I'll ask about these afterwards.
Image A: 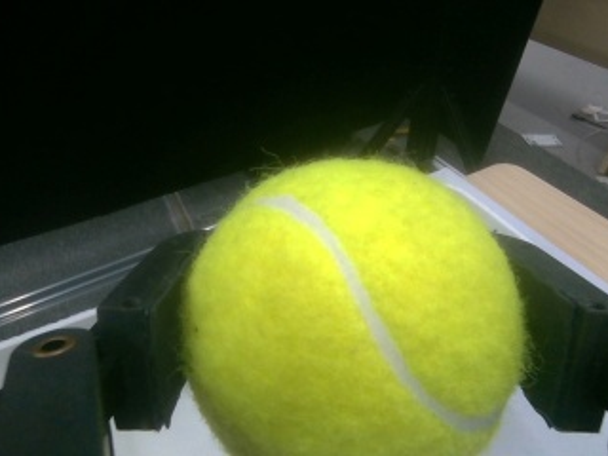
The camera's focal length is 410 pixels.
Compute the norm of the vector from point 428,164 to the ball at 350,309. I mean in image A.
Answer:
60.9 inches
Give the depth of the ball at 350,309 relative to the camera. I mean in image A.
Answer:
2.0 inches
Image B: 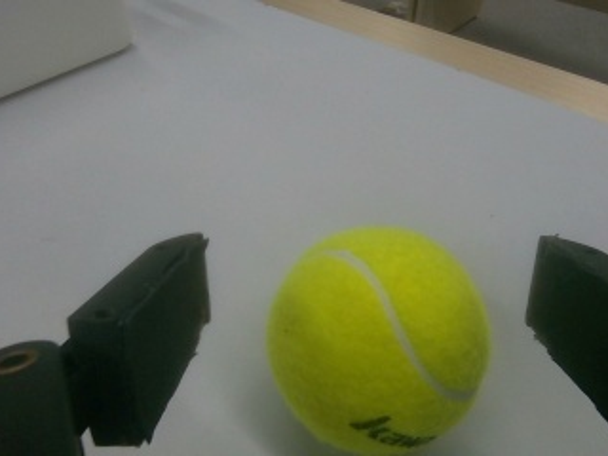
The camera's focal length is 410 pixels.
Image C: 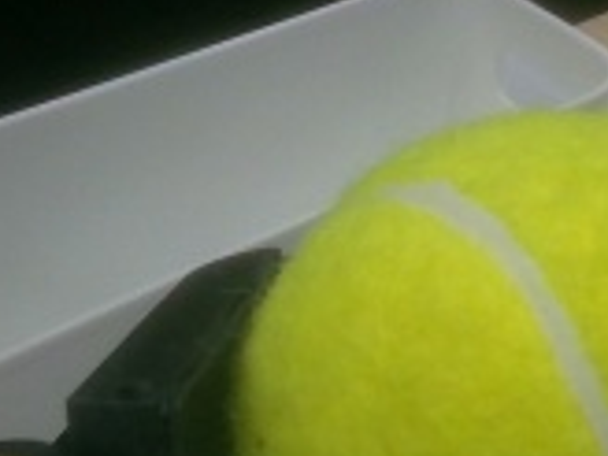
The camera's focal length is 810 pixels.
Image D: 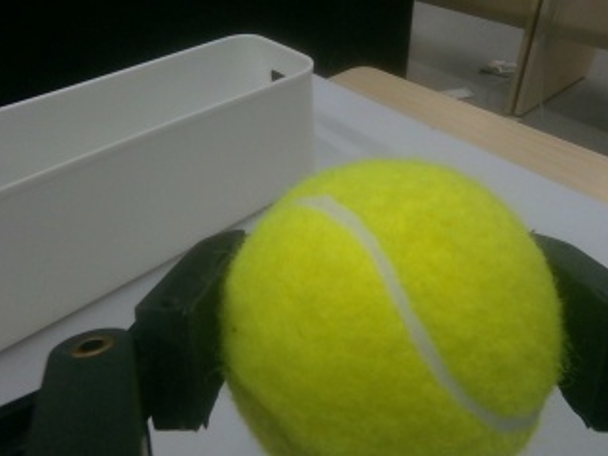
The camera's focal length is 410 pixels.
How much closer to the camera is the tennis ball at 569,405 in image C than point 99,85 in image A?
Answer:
34.4 inches
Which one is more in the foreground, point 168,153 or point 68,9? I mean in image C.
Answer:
Point 168,153
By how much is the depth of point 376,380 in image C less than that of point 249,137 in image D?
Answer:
8.5 inches
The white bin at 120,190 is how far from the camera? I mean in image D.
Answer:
9.3 inches
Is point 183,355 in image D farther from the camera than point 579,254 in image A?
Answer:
Nope
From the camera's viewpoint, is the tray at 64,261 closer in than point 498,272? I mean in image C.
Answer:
Nope
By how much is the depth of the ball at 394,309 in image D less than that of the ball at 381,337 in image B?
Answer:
1.8 inches
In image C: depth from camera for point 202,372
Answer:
2.5 inches
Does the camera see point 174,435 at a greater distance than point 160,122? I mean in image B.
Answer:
Nope
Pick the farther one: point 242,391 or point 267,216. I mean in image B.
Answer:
Point 267,216
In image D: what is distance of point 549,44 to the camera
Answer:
57.2 inches
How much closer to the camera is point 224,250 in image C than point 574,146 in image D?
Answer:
2.2 inches
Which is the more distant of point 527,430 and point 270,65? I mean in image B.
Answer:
Point 270,65
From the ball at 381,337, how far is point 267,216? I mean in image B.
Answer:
4.8 inches
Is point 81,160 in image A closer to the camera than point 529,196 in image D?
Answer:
Nope
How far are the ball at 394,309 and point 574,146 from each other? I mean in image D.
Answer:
16.0 inches
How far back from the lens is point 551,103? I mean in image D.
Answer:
65.3 inches
